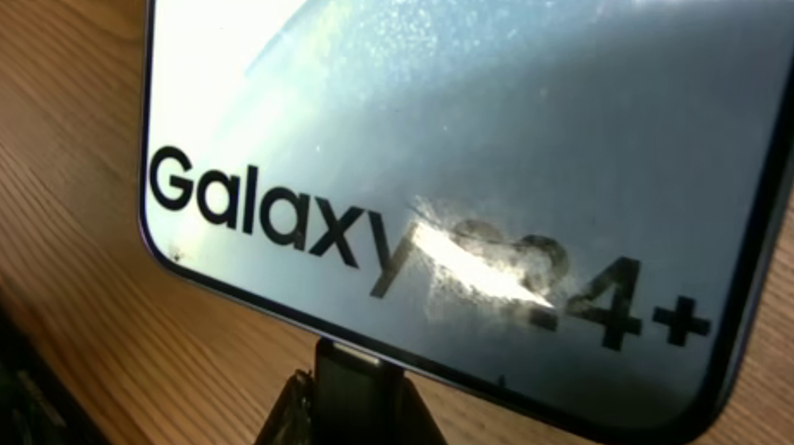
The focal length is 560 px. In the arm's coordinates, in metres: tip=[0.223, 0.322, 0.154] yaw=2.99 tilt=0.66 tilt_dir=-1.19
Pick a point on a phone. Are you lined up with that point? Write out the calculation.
Phone: pixel (484, 81)
Going straight down, the gripper lands at: (506, 326)
Error right in the image ~ 0.026 m (measured parallel to the ground, though from here the point appears left of the landing spot)
Error up in the image ~ 0.043 m
Image right, in the arm's axes = (cos(yaw), sin(yaw)) = (cos(2.99), sin(2.99)) = (-0.989, 0.151)
Image up, in the arm's axes = (-sin(yaw), cos(yaw)) = (-0.151, -0.989)
Move = error right * image right + error up * image up = 0.026 * (-0.989, 0.151) + 0.043 * (-0.151, -0.989) = (-0.032, -0.039) m
New position = tip + move = (0.223, 0.322) + (-0.032, -0.039) = (0.191, 0.283) m
Length of the move = sqrt((-0.032)**2 + (-0.039)**2) = 0.050 m
Lined up (within 0.02 m)? 0.050 >= 0.02, so no
